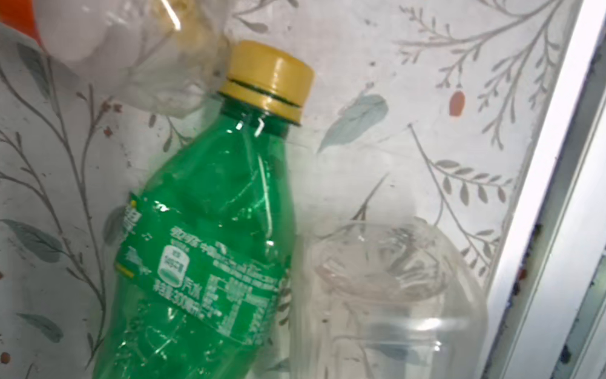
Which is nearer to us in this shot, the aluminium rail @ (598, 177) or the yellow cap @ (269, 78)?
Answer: The yellow cap.
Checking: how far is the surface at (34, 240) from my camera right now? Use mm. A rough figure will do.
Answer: 174 millimeters.
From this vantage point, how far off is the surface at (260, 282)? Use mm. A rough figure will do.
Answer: 136 millimeters.
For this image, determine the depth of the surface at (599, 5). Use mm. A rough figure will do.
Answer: 163 millimeters.
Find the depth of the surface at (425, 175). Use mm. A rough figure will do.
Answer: 174 millimeters.
